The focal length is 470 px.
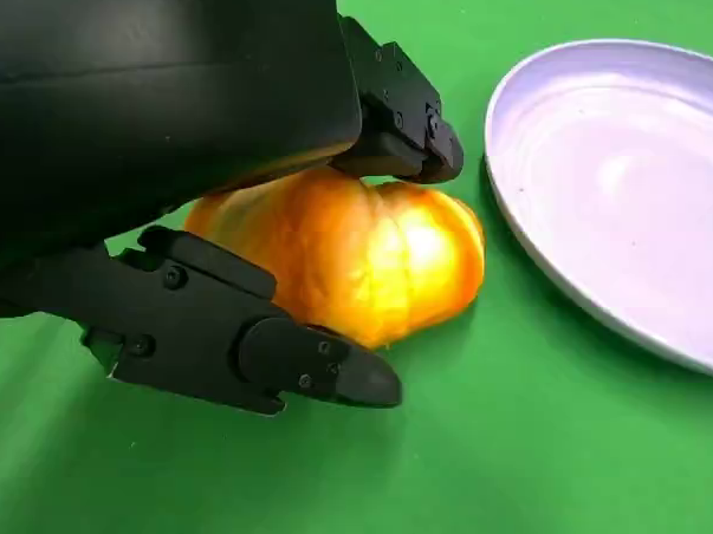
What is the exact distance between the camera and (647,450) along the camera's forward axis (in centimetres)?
15.5

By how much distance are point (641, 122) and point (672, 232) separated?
0.07m

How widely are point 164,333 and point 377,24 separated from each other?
25.4 centimetres

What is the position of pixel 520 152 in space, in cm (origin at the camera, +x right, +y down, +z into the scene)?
(7.9, -5.5, 22.1)

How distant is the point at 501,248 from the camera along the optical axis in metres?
0.20

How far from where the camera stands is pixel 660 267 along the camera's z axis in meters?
0.19

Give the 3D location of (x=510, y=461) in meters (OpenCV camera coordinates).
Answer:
(0.051, 0.065, 0.151)

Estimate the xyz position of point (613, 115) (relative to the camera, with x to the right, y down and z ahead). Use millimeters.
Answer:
(135, -81, 240)

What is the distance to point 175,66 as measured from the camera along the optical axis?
0.211ft

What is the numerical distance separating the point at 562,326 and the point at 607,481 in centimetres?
5.6

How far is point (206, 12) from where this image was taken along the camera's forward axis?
68 millimetres

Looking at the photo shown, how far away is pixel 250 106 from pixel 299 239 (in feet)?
0.21

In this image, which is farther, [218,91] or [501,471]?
[501,471]

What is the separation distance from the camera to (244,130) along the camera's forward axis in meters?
0.07

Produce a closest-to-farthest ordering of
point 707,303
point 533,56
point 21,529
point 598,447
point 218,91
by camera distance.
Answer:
point 218,91 < point 21,529 < point 598,447 < point 707,303 < point 533,56

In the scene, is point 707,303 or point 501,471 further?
point 707,303

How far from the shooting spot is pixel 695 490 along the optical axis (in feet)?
0.49

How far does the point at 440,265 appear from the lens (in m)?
0.15

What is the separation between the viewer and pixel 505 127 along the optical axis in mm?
217

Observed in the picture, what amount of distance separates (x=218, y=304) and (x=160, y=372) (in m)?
0.01

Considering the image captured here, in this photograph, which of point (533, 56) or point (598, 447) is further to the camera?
point (533, 56)

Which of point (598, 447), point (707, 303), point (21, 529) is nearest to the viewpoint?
point (21, 529)

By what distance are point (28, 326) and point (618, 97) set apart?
0.29 m
